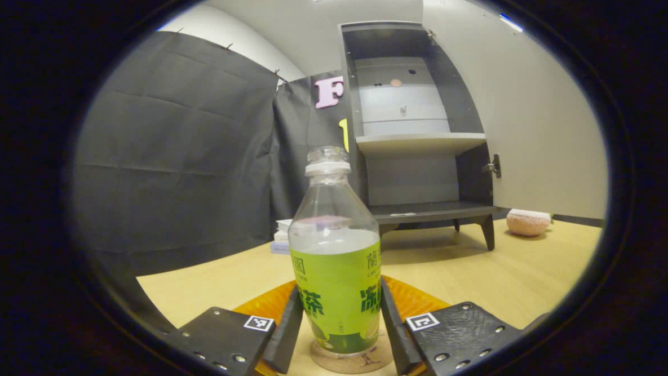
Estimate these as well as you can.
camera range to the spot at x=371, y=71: 69.4 cm
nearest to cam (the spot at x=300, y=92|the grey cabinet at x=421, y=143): the grey cabinet at x=421, y=143
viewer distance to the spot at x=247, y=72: 103.1 cm
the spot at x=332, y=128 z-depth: 111.4 cm
